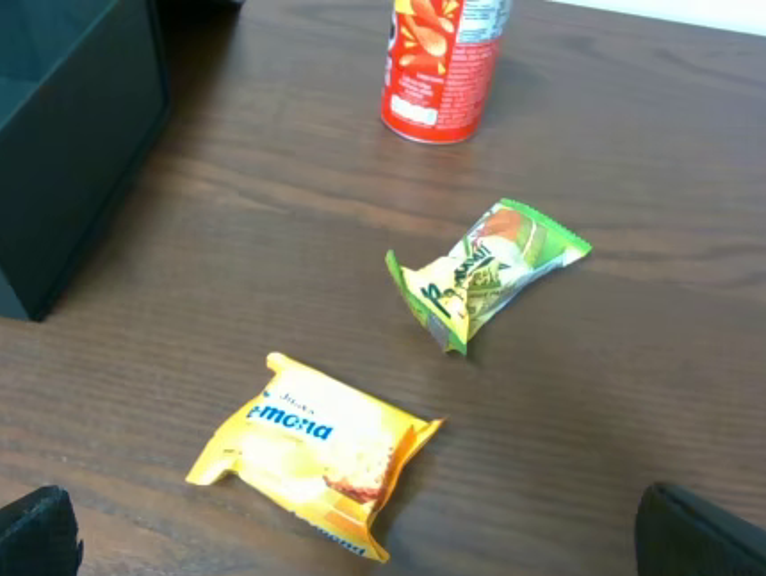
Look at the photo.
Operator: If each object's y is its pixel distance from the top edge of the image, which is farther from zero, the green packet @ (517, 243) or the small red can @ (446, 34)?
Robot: the green packet
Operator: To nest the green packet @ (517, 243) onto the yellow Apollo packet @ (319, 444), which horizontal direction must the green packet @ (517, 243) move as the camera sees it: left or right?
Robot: left
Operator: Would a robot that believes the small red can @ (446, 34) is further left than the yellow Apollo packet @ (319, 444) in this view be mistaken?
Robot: yes
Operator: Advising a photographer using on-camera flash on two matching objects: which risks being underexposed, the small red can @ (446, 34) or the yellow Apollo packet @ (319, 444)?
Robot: the small red can
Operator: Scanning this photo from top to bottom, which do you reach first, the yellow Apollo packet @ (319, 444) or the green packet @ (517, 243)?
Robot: the green packet
